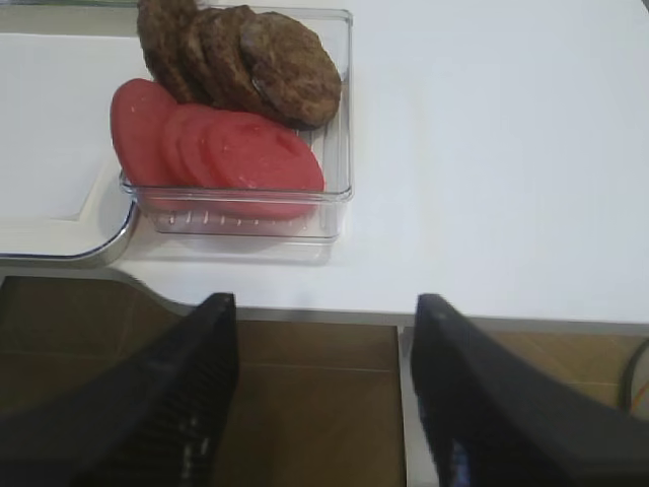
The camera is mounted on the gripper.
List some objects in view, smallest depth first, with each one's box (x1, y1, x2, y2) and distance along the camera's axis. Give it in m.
- red tomato slice: [111, 79, 178, 186], 0.297 m
- clear plastic container: [121, 8, 353, 242], 0.297 m
- red tomato slice: [160, 103, 217, 186], 0.307 m
- red tomato slice: [202, 112, 324, 219], 0.311 m
- brown meat patty: [137, 0, 210, 103], 0.321 m
- brown meat patty: [181, 8, 238, 110], 0.330 m
- brown meat patty: [201, 5, 290, 125], 0.332 m
- white tray: [0, 5, 147, 264], 0.334 m
- brown meat patty: [240, 12, 342, 128], 0.355 m

